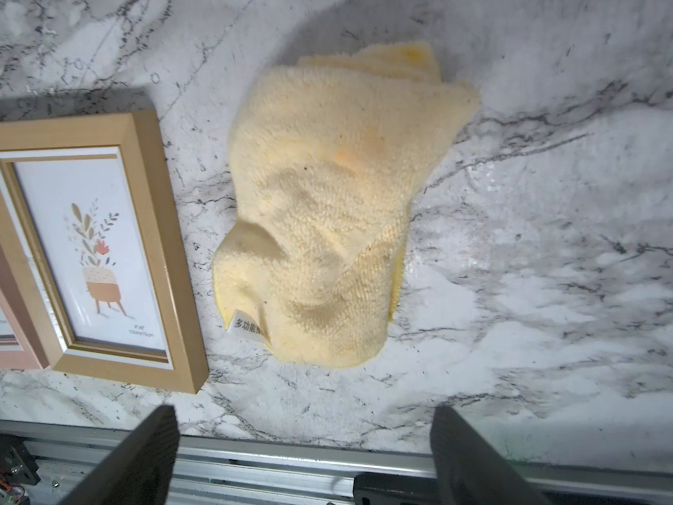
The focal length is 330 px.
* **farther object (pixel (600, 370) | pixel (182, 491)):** pixel (182, 491)
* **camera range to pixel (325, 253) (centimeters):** 15.3
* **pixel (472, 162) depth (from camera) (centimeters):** 17.5
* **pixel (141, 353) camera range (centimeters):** 25.2
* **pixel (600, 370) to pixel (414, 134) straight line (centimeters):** 17.9
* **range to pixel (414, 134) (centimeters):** 13.3
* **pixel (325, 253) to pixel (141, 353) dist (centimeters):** 19.4
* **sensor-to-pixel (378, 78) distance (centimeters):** 13.2
